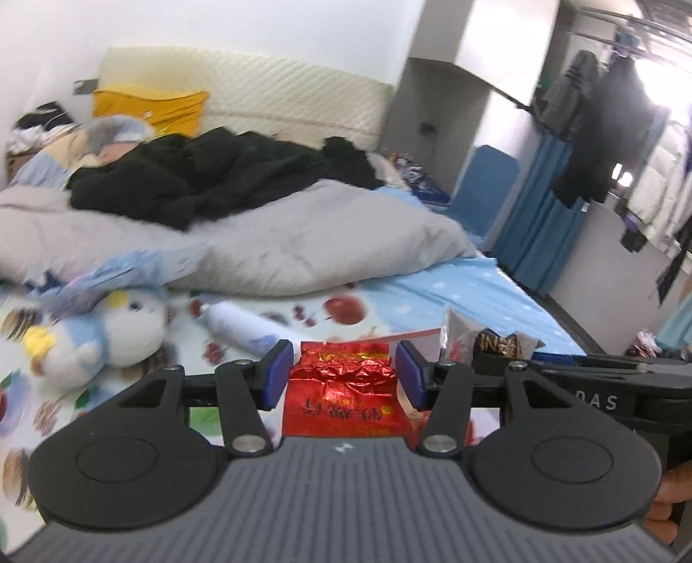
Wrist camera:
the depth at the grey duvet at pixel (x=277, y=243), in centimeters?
about 69.8 cm
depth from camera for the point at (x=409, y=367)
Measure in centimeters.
about 11.3 cm
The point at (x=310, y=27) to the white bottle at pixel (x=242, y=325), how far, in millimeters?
about 1817 mm
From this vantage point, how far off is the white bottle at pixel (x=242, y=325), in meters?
about 0.500 m
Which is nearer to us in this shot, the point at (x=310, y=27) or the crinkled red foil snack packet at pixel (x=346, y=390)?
the crinkled red foil snack packet at pixel (x=346, y=390)
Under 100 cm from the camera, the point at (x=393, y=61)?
no
